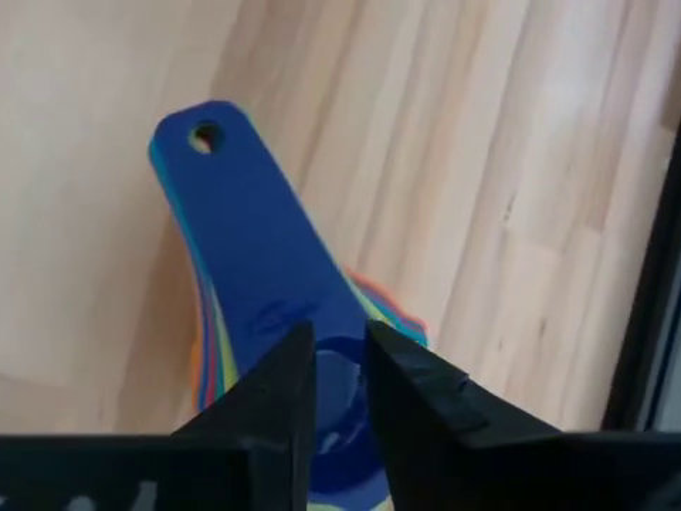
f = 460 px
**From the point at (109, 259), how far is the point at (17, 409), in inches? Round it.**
It comes to 3 inches.

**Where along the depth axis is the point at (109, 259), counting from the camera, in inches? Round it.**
About 7 inches.

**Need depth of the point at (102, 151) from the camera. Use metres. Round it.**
0.17 metres from the camera.

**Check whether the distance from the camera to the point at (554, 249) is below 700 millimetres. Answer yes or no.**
yes

